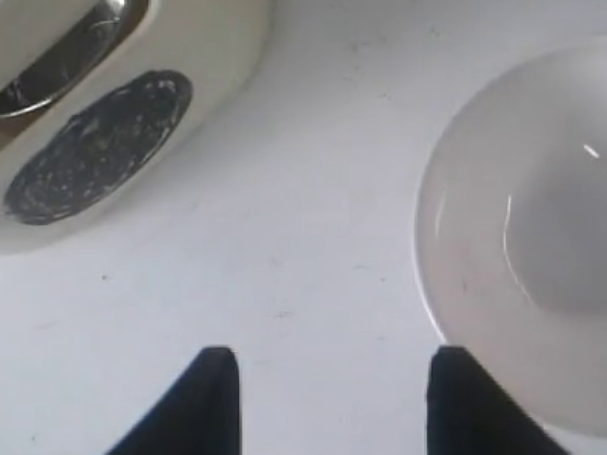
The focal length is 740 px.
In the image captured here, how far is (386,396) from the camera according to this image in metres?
0.262

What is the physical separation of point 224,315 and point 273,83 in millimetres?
90

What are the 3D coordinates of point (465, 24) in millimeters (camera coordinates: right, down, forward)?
(61, -76, 276)

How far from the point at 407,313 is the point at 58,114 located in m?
0.138

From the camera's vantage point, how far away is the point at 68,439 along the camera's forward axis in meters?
0.279

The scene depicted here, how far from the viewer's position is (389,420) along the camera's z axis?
0.854 ft

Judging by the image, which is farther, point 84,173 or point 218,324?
point 218,324

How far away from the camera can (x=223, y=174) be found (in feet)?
0.934

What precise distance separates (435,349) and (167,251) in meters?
0.106

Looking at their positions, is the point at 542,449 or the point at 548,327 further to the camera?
the point at 548,327

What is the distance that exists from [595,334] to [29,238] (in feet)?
0.630

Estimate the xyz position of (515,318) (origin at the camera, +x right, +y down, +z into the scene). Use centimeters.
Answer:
(7.3, 3.1, 25.8)

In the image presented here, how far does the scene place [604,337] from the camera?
251mm

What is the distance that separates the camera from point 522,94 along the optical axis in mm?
268

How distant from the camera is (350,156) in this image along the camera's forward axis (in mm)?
277

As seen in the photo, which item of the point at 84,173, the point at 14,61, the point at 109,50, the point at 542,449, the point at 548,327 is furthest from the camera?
the point at 548,327

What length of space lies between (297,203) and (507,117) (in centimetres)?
8.3

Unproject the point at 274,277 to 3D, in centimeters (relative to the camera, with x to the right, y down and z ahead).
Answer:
(-1.1, 1.8, 27.5)

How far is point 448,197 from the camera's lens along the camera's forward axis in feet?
0.880

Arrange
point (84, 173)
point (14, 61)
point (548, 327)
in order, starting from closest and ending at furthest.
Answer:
point (14, 61), point (84, 173), point (548, 327)

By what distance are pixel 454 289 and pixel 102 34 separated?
0.149 m

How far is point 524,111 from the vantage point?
26.7cm

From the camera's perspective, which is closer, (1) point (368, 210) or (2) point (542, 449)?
(2) point (542, 449)
